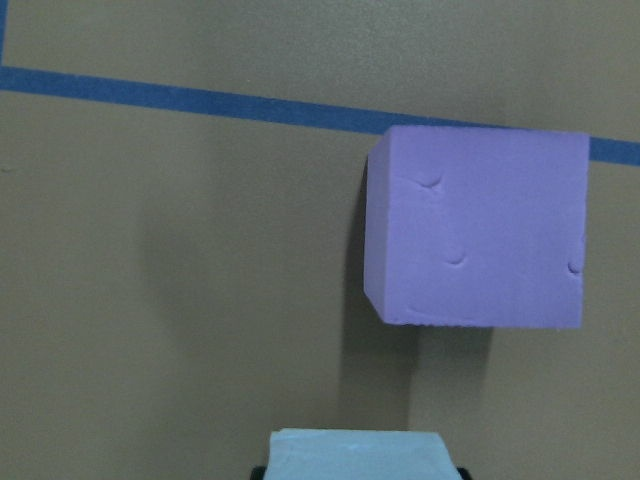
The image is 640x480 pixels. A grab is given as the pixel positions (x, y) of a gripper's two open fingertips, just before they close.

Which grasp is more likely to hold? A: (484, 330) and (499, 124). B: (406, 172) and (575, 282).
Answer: A

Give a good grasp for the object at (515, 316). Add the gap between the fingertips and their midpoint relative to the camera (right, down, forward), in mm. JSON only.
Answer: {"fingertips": [[402, 332], [501, 119]], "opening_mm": 86, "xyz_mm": [48, -4, 169]}

